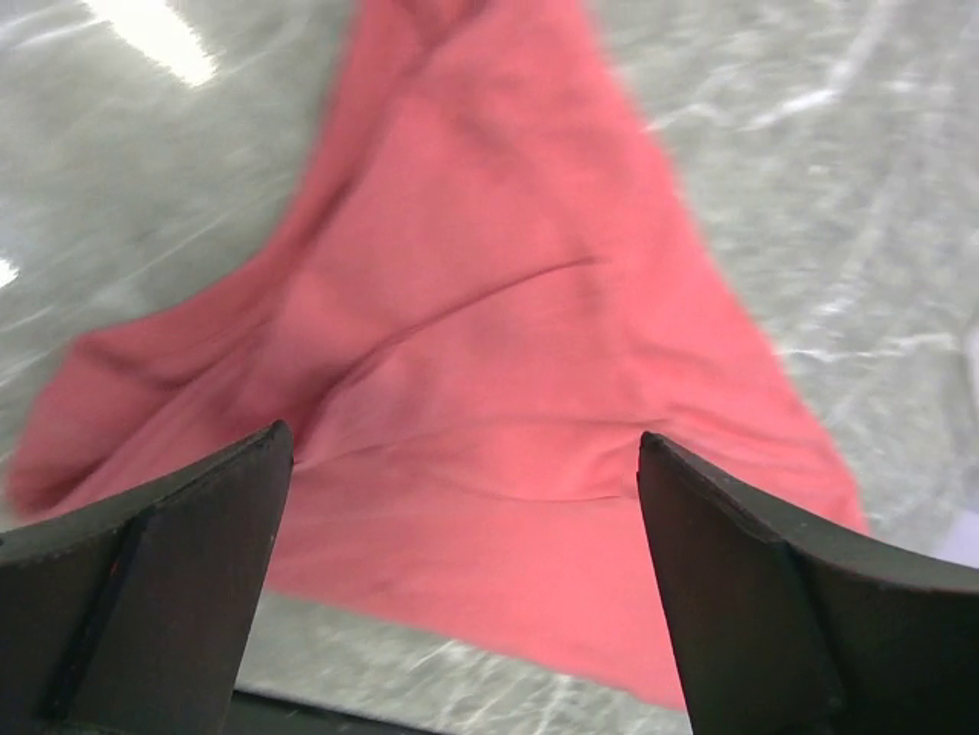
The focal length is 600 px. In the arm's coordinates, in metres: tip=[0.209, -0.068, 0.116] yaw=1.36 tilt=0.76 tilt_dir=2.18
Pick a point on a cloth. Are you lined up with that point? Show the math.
Cloth: pixel (484, 297)
Spot straight below the gripper: (323, 332)
Offset right in the image ≈ 0.074 m
Offset up in the image ≈ 0.006 m
Image right, in the arm's axes = (cos(yaw), sin(yaw)) = (cos(1.36), sin(1.36)) = (0.209, 0.978)
Image up, in the arm's axes = (-sin(yaw), cos(yaw)) = (-0.978, 0.209)
Move = offset right × image right + offset up × image up = 0.074 × (0.209, 0.978) + 0.006 × (-0.978, 0.209) = (0.010, 0.074) m
Goal = tip + move = (0.209, -0.068) + (0.010, 0.074) = (0.219, 0.006) m
Distance to move = √(0.010² + 0.074²) = 0.075 m
Lined up (within 0.02 m)? 0.075 ≥ 0.02, so no
